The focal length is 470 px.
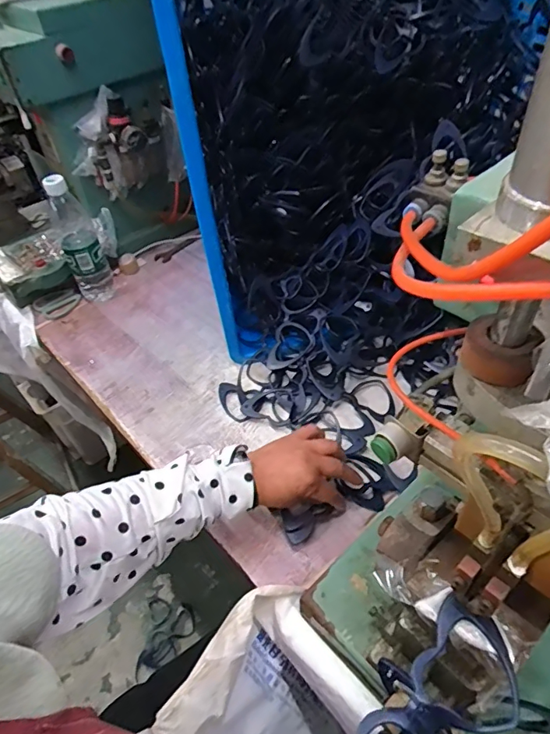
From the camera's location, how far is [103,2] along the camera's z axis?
0.76m

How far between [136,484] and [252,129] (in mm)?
522

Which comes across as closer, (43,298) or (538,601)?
(538,601)

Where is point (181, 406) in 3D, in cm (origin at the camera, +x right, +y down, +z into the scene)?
(-13.8, 5.8, 69.8)

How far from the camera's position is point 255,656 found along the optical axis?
1.672ft

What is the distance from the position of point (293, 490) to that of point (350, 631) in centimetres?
13.7

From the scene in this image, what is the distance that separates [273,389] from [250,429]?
0.242 ft

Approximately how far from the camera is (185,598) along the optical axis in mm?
1212

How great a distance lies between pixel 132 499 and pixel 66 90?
67.5 centimetres

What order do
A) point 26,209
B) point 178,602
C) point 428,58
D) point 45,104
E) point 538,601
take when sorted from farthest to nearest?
point 178,602 > point 26,209 > point 45,104 > point 428,58 > point 538,601

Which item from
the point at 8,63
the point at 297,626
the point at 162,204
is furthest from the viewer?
the point at 162,204

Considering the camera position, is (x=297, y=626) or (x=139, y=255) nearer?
(x=297, y=626)

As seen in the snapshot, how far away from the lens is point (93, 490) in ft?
1.44

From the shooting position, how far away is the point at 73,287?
918 mm

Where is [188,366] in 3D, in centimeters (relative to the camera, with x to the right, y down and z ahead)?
(-13.9, -0.1, 76.0)

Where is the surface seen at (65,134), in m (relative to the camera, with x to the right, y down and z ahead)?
(-0.367, -0.406, 0.829)

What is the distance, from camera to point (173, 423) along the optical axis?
675mm

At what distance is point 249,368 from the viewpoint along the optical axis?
739 mm

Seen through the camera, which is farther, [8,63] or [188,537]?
[8,63]

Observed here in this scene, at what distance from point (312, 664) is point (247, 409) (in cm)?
31.6

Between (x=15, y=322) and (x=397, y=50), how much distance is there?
75.7cm

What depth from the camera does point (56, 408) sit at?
128.4cm

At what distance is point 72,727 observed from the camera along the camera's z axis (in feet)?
0.90
